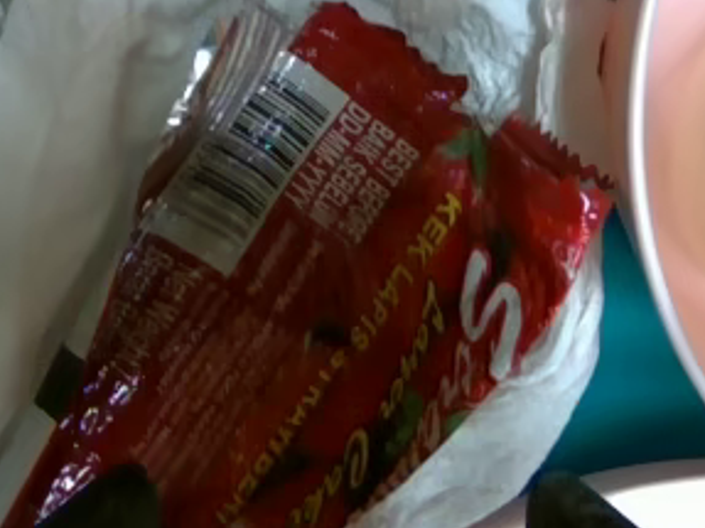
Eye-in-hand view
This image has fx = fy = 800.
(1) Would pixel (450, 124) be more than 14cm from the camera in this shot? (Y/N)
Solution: N
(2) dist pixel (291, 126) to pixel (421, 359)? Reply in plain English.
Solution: About 3.6cm, straight-line.
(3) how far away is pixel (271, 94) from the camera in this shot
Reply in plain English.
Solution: Maybe 10.8cm.
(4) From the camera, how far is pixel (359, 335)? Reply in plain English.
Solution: It's about 10.9cm away.
